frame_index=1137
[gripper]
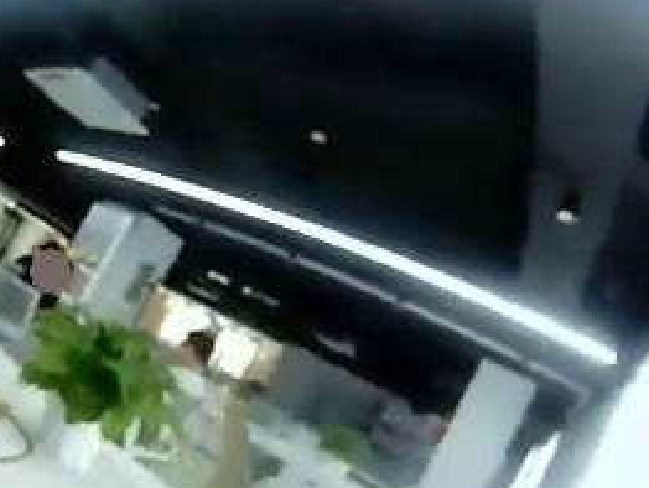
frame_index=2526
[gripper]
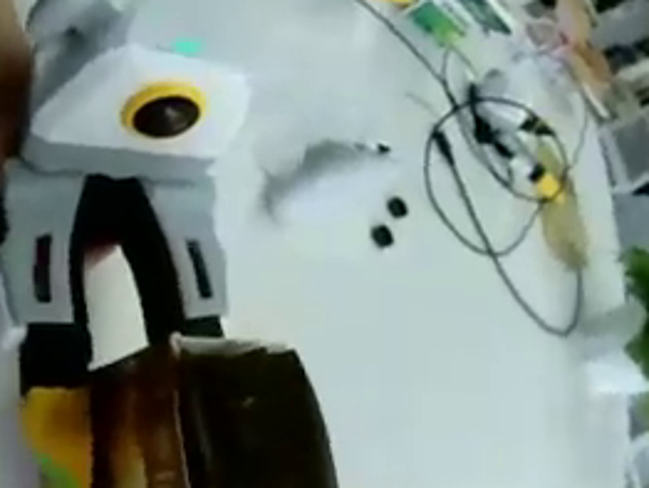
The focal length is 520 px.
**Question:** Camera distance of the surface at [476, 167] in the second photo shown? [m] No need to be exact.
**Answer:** ~0.7 metres

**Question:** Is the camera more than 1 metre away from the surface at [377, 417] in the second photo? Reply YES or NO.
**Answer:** NO

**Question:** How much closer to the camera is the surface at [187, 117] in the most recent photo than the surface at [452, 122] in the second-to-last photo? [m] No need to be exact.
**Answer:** 2.8 metres

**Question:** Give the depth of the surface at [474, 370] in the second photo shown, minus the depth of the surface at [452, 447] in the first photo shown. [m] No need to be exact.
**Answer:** -4.8 metres

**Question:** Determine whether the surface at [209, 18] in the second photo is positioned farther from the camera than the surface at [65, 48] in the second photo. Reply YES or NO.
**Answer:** YES

